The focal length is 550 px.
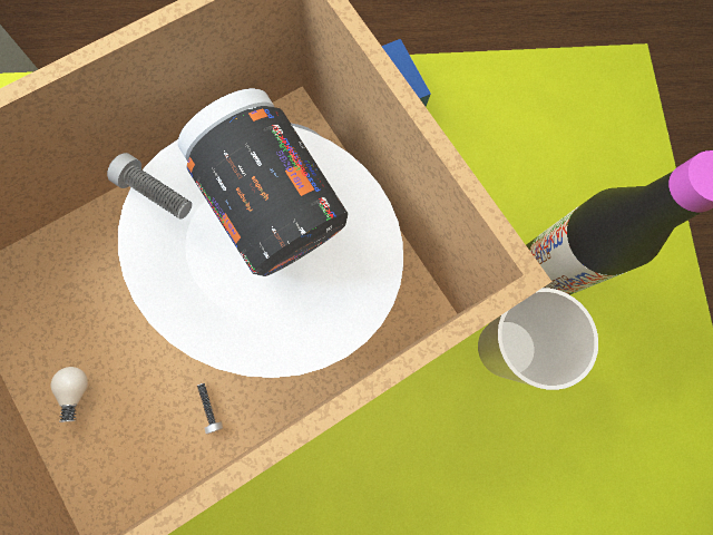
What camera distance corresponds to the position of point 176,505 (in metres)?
0.31

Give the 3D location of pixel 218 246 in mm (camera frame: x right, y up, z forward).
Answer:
(-109, 17, 433)

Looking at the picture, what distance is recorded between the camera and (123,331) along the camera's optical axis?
0.49 metres

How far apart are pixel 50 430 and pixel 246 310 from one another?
0.704 feet

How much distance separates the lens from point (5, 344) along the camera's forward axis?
0.48 meters

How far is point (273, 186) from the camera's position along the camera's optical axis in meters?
0.37

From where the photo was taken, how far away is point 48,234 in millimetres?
503

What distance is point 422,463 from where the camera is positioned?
0.48 metres

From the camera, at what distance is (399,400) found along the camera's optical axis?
1.625 feet

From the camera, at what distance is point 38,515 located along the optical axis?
408 mm

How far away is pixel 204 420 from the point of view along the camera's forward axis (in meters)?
0.48

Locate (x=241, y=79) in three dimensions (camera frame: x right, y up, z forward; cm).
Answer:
(-10.2, 16.7, 48.4)

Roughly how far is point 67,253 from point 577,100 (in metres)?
0.53

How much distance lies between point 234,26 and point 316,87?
115 mm

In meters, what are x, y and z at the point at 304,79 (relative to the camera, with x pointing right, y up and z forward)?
(-0.051, 0.184, 0.538)

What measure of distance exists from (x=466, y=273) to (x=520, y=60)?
0.915 feet
